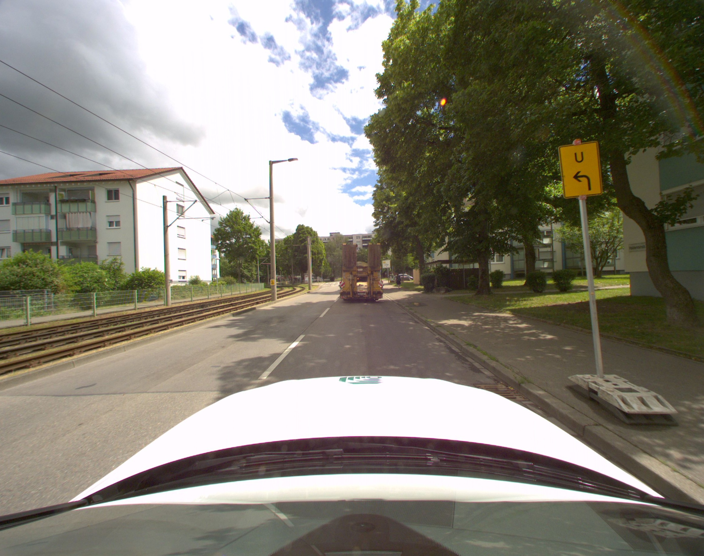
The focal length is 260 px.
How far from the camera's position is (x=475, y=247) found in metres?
13.8

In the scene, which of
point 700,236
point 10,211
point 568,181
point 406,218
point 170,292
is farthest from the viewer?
point 10,211

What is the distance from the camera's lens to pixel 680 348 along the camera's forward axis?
4232 mm

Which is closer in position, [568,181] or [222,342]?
[568,181]

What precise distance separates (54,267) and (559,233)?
147 ft

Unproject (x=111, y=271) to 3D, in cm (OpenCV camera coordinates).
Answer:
(-1953, -38, 2093)

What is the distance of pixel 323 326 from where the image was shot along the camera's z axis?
8106 millimetres

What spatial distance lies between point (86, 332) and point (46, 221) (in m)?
28.9

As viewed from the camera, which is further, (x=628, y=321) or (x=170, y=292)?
(x=170, y=292)

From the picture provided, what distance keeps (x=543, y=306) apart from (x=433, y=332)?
5.02m

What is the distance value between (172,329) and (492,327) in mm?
9775

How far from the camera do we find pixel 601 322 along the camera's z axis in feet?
20.7

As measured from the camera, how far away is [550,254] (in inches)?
1264

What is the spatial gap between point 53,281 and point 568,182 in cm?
2175

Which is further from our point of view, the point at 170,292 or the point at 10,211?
the point at 10,211

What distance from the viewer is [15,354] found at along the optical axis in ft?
20.7

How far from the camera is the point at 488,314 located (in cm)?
891

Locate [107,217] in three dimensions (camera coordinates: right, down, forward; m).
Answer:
(-25.41, -5.93, 26.79)

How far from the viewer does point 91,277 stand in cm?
1753

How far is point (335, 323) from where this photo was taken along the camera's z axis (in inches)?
341

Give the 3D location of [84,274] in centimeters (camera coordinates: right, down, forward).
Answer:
(-1789, -13, 1728)

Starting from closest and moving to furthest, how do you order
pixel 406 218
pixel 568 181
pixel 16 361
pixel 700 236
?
pixel 568 181 < pixel 16 361 < pixel 700 236 < pixel 406 218

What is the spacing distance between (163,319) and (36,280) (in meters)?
8.53
